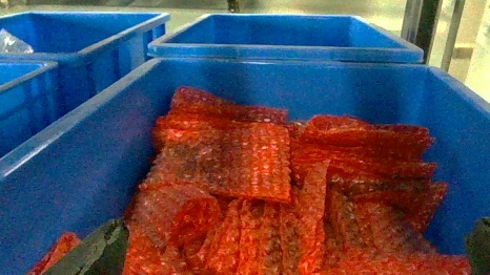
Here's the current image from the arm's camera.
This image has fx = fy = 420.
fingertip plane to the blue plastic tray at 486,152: 21.5 centimetres.
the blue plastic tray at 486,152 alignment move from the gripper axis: Right 17.4 centimetres, then down 11.3 centimetres.
